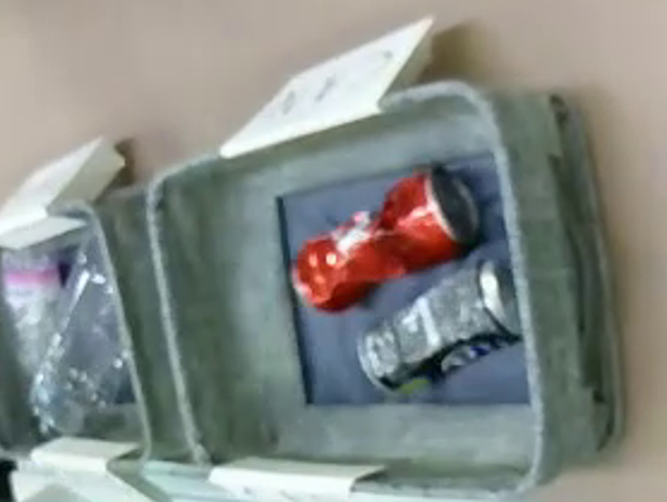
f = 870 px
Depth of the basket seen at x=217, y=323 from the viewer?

64.7 centimeters

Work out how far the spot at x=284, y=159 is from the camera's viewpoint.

62.7 centimeters

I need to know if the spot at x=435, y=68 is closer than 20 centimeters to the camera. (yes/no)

no

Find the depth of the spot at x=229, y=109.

69.2 centimeters

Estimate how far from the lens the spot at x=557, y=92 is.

51.7 centimeters

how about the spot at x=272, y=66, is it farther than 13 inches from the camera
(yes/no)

yes

